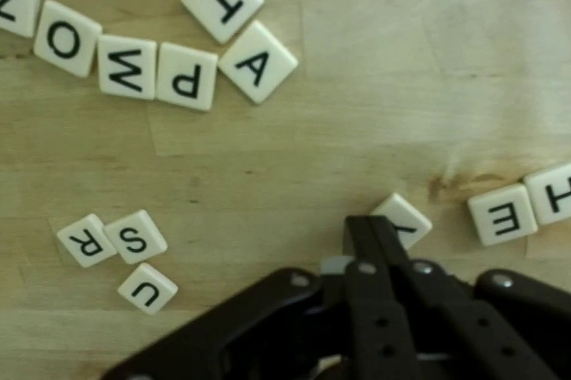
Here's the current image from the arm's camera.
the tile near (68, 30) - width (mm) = 19
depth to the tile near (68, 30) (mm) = 152
